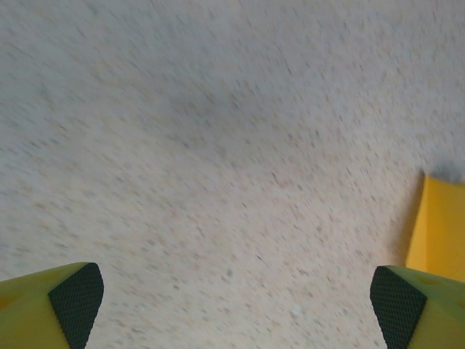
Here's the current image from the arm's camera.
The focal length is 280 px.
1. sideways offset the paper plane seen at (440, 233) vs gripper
My estimate is 184 millimetres right.
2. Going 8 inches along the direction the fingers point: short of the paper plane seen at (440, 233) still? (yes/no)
no
